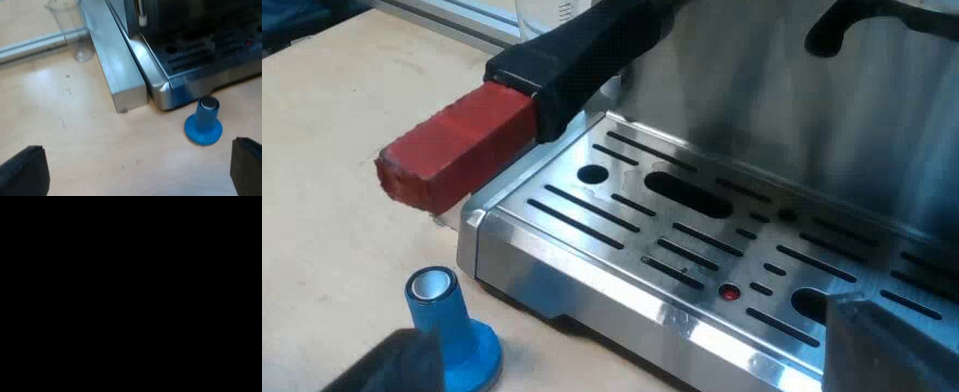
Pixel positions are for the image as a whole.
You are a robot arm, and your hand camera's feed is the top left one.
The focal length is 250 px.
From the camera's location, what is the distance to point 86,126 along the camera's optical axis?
1.239 ft

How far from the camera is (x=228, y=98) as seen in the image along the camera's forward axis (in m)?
0.384

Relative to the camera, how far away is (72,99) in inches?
16.30

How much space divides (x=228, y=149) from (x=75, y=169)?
0.207 metres

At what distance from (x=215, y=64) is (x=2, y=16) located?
1.679 feet

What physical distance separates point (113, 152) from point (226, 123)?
16.6 cm

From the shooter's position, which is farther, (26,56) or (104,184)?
(26,56)

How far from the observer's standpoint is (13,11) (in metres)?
0.598

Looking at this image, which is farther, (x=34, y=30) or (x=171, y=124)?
(x=34, y=30)

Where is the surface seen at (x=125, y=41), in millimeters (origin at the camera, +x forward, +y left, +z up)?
(420, 15, 107)

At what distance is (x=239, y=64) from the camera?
13.96 inches

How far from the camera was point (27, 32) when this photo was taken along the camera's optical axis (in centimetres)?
54.0

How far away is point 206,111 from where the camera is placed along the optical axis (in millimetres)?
293

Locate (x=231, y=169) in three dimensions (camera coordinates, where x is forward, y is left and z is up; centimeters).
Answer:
(12.1, -4.7, -3.1)

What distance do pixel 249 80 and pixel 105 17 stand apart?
275 mm

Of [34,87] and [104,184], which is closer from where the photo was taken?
[104,184]

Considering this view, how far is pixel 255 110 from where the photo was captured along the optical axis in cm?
36.6
